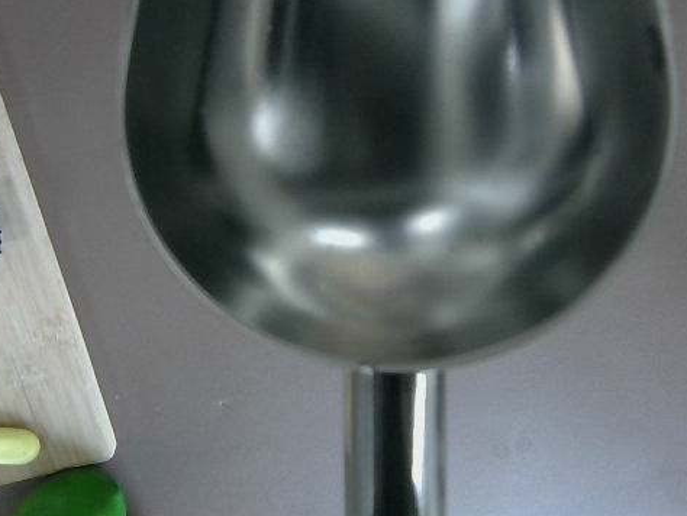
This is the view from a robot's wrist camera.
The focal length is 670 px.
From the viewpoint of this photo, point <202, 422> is 409 mm away.
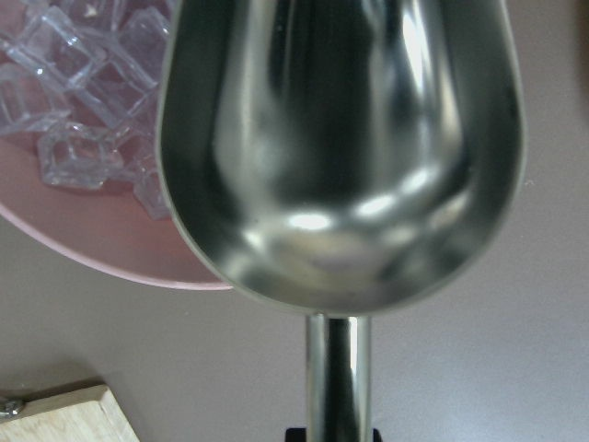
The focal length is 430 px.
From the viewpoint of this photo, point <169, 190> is 93 mm away.
